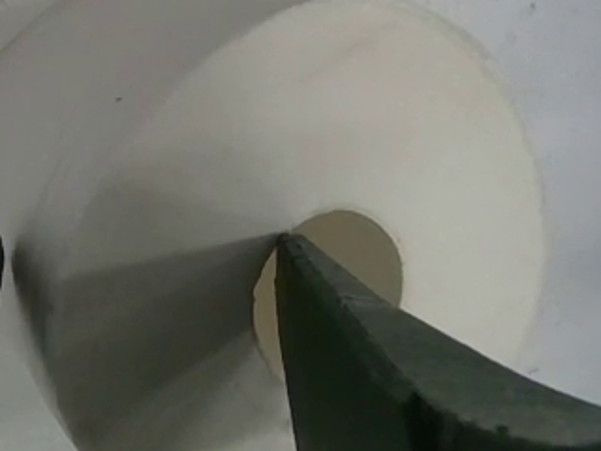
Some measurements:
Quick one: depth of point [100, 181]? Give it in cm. Maybe 13 centimeters.
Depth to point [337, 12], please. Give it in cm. About 14 centimeters.
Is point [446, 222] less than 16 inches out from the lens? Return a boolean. True
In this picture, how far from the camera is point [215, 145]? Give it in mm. That's 134 millimeters.
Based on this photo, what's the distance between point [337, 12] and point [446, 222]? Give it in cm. The distance is about 5 centimeters.
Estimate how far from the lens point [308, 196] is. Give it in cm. Roughly 15 centimeters.
